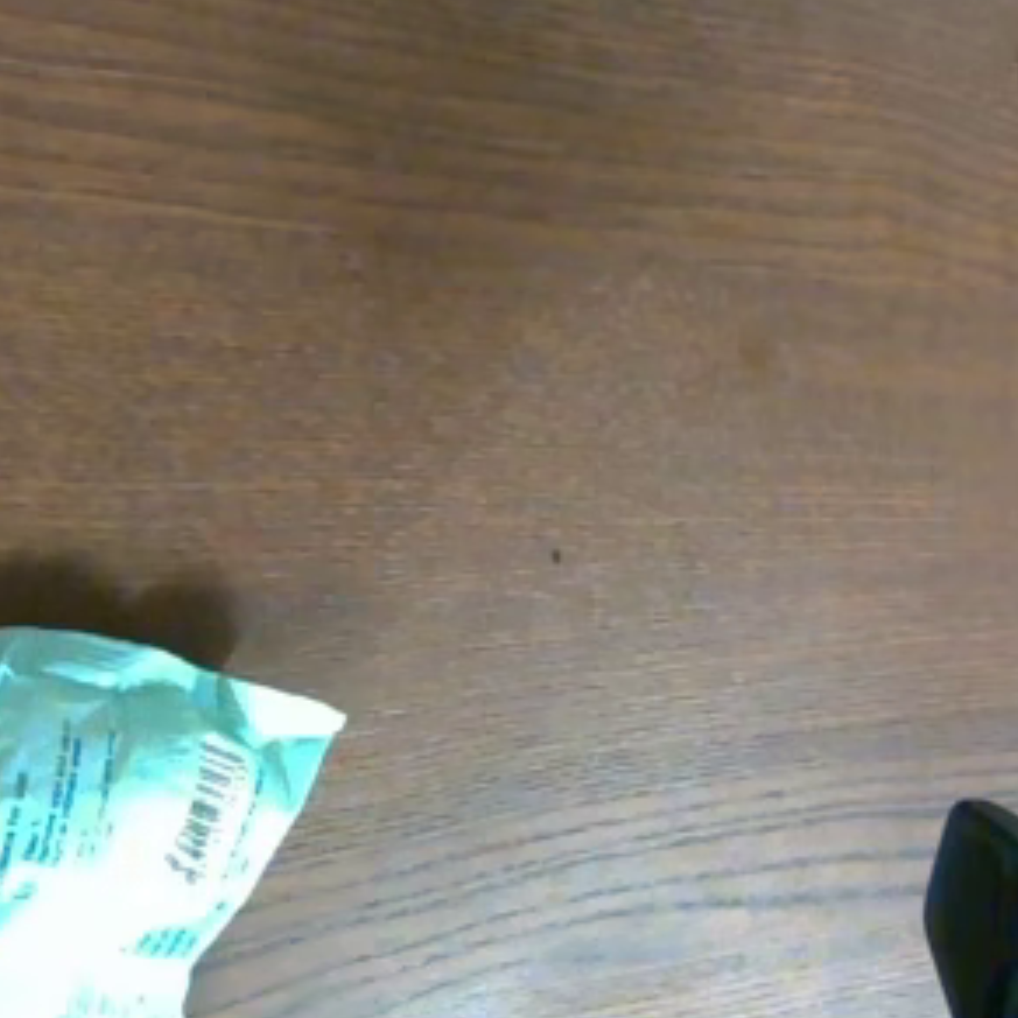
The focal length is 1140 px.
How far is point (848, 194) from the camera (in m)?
0.287
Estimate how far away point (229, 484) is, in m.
0.229
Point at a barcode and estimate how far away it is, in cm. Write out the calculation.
Position in the image: (222, 771)
Endpoints: (194, 884), (232, 746)
Size in pixels = √((232 - 194)² + (884 - 746)²) = 143 px
True size ≈ 2.4 cm
Distance from the camera = focal length · true size / size in pixels = 1140 · 2.4 / 143 = 19.1 cm
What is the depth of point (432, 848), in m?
0.251
